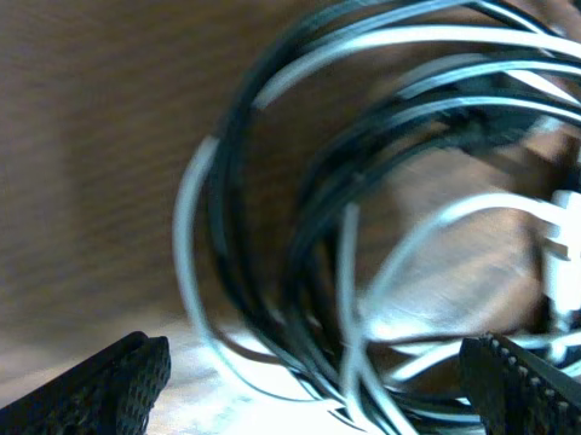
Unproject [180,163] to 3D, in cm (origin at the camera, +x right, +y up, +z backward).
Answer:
(-3.1, 1.5, -11.4)

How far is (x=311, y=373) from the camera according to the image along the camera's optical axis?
0.119 meters

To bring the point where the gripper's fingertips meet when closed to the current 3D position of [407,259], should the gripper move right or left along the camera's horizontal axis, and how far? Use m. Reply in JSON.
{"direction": "right", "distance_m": 0.031}

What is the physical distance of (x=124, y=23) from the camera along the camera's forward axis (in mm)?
109

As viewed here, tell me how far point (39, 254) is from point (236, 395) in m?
0.071

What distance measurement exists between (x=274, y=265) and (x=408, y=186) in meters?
0.047

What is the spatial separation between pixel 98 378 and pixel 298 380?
0.063 m

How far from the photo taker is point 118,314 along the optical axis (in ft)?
0.391

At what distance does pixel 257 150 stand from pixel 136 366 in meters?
0.064

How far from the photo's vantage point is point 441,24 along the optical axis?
0.111 meters

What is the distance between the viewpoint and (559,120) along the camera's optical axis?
112 millimetres

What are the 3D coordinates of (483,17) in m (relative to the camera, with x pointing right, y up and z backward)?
(0.058, 0.060, -0.113)

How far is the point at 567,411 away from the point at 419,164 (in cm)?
7.4

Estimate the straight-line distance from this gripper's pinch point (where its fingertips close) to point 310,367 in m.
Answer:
0.026

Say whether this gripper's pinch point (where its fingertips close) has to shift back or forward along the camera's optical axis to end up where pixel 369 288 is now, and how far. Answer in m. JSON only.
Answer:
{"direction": "forward", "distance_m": 0.027}

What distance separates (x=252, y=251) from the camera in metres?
0.119

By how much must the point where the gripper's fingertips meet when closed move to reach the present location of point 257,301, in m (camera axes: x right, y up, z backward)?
(-0.016, 0.009, -0.024)

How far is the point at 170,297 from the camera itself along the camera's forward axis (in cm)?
11.9

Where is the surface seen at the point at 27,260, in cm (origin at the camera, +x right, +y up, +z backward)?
(-7.4, -1.2, -11.6)

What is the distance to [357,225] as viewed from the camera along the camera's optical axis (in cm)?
11.9

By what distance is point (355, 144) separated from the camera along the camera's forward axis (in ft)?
0.365

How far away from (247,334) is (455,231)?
72 mm
